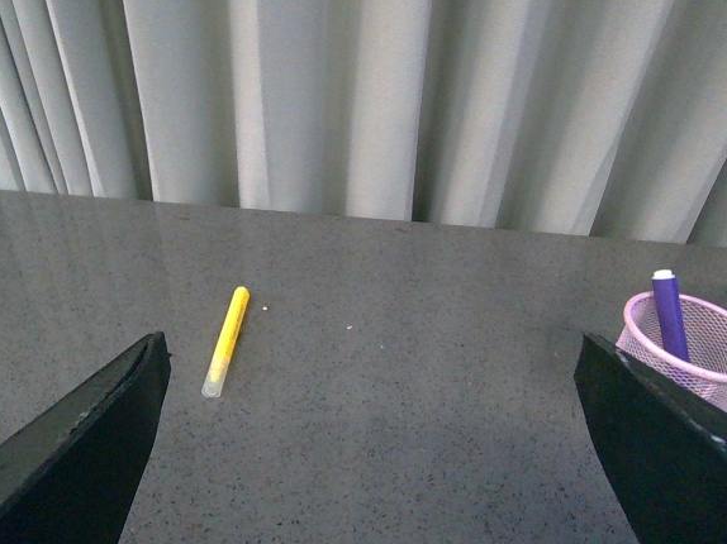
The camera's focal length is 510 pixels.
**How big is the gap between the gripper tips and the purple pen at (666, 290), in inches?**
14.5in

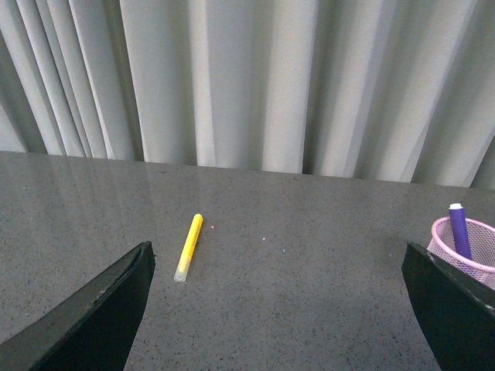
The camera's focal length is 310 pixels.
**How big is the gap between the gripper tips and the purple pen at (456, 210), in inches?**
14.5in

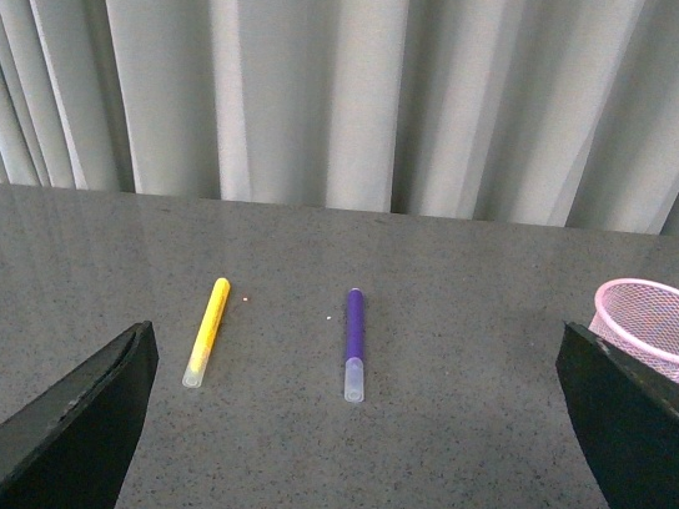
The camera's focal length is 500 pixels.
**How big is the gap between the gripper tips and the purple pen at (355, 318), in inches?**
14.7in

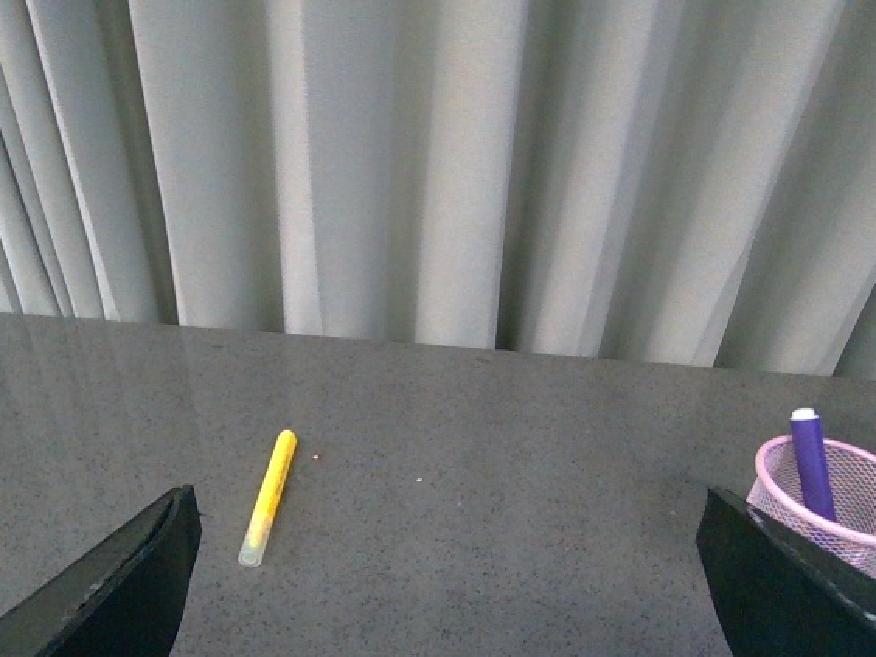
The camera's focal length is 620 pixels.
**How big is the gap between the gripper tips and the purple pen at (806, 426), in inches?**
14.6in

